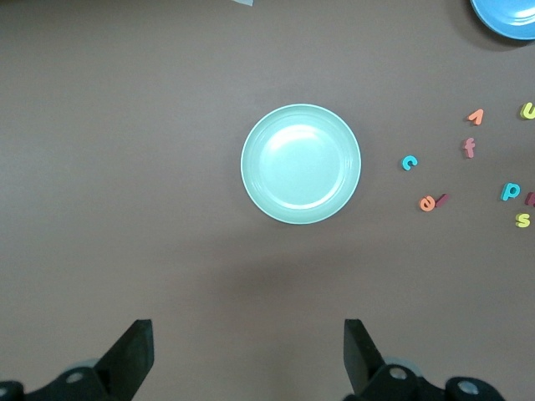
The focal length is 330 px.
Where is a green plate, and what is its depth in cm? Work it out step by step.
Position in the image: (302, 152)
Endpoints: (241, 164), (360, 164)
Size in pixels = 360 − 241 = 119 px
Physical size ≈ 19.6 cm
Distance = focal length × physical size / size in pixels = 330 × 19.6 / 119 = 54.4 cm
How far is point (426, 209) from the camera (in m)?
0.561
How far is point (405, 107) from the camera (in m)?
0.541
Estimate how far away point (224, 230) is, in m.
0.572
